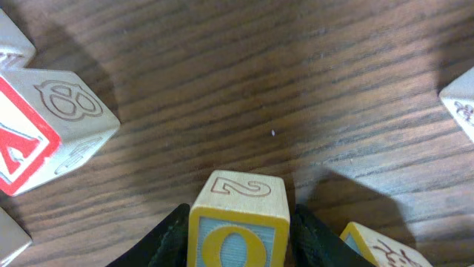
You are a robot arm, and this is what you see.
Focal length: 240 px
Please estimate the fingertips' distance from the pale yellow-faced cube at [17, 48]. Use centimetres. Return JSON. -> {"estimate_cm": 10.5}
